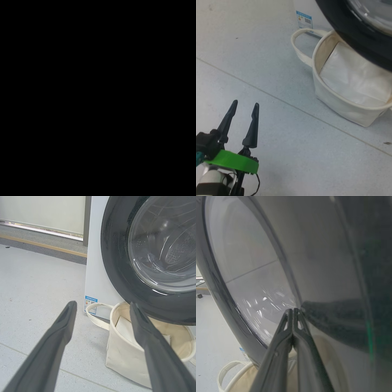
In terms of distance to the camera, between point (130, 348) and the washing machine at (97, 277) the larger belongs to the washing machine at (97, 277).
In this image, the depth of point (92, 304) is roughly 58.2 centimetres.
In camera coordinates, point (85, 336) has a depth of 67.5 centimetres.
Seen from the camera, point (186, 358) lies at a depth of 36.8 centimetres.
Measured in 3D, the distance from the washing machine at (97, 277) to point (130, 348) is 32.9 centimetres.
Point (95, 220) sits 47.0 centimetres from the camera.
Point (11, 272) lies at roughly 116.1 centimetres from the camera.
